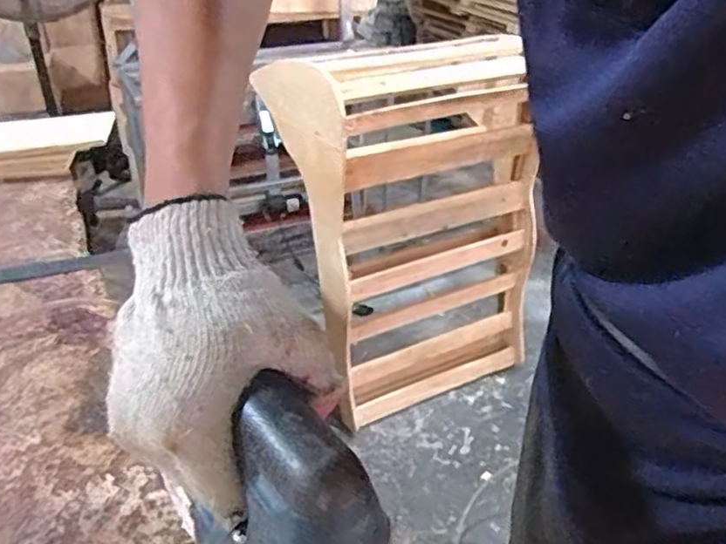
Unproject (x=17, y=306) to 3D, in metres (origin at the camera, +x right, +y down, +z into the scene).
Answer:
(-0.365, 0.036, 0.694)

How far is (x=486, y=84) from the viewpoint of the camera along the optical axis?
1450 millimetres

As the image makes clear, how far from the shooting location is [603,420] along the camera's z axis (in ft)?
1.274

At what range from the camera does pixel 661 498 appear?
36.3 centimetres

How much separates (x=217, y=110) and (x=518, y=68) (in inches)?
49.03

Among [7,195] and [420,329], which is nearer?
[7,195]

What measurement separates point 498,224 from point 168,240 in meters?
1.415

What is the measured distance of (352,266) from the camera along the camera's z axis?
1.417 meters

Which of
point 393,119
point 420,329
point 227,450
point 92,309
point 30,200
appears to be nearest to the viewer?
point 227,450

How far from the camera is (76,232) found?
825 mm

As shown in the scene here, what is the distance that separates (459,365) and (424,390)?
4.61 inches

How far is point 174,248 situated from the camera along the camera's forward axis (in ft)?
1.003

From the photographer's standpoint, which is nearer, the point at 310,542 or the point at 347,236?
the point at 310,542

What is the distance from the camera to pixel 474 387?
1.684m

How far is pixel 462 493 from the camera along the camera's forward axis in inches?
55.54

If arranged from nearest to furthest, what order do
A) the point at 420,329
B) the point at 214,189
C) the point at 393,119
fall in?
the point at 214,189, the point at 393,119, the point at 420,329

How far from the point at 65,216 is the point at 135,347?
0.640 m

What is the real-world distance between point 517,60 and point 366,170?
0.472 m

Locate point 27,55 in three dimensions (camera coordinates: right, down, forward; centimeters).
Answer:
(-117.1, -75.8, 228.9)

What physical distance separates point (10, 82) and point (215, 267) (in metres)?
2.378

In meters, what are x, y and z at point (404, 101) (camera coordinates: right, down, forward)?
(0.083, -0.342, 1.294)

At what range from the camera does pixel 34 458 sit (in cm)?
52.9

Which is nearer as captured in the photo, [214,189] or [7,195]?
[214,189]
